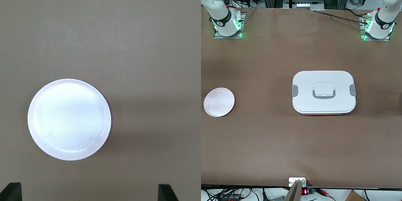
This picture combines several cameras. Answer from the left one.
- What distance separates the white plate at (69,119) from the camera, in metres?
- around 0.53 m
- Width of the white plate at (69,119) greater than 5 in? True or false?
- true
